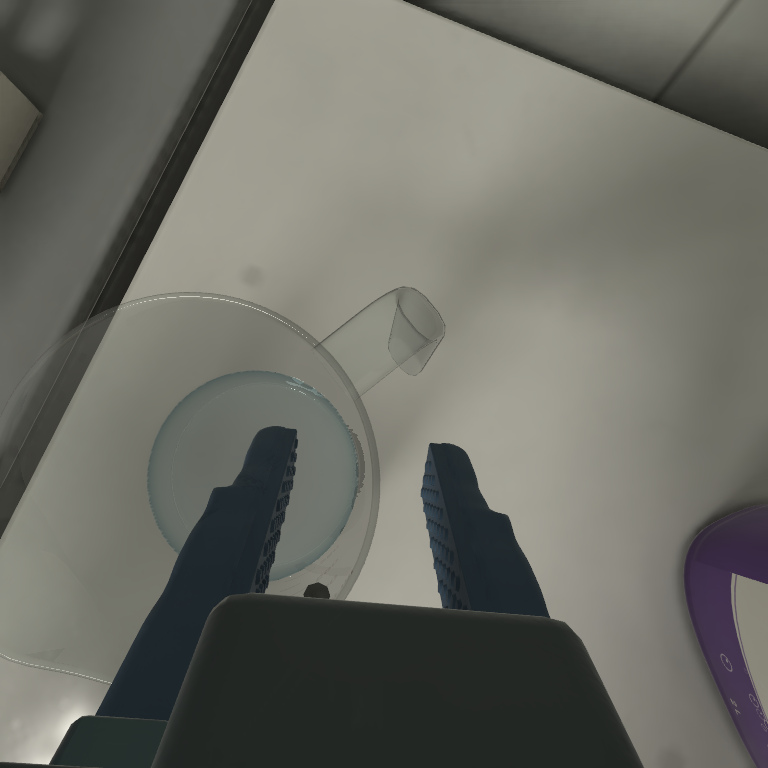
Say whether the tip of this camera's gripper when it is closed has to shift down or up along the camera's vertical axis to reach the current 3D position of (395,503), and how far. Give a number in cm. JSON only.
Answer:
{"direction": "down", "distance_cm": 4.3}

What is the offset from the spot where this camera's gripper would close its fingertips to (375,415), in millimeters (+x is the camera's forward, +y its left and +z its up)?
(156, -2, 5)

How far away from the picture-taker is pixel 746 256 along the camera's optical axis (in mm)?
338

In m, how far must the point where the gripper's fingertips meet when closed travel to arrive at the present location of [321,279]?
0.187

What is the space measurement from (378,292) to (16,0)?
0.286 m

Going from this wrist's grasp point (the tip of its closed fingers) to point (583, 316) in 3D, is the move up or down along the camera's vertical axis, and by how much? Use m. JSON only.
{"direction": "up", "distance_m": 0.061}

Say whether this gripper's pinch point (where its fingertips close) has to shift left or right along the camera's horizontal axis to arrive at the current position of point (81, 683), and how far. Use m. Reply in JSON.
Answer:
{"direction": "left", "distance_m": 0.152}

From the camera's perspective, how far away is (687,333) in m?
0.332

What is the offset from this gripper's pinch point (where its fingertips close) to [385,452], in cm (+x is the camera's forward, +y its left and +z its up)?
(15.3, -0.8, -1.6)

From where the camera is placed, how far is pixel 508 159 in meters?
0.344

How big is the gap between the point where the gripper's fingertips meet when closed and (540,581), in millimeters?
192

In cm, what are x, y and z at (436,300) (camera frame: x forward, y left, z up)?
(33.2, -3.0, 4.8)

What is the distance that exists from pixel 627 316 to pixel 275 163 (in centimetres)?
22.4

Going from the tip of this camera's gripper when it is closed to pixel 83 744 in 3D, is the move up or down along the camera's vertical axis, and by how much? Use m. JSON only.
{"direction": "down", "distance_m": 0.017}

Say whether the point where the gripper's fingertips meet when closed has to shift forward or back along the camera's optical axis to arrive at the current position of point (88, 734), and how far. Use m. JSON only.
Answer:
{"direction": "back", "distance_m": 0.102}

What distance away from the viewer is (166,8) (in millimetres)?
352

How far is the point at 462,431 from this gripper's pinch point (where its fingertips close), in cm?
16.4

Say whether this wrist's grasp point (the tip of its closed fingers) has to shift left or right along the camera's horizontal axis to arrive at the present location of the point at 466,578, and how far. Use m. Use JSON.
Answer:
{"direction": "right", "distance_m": 0.022}

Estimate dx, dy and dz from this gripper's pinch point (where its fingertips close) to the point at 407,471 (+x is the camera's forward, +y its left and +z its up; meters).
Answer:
(0.152, -0.020, -0.026)

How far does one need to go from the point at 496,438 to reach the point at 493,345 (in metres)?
0.053
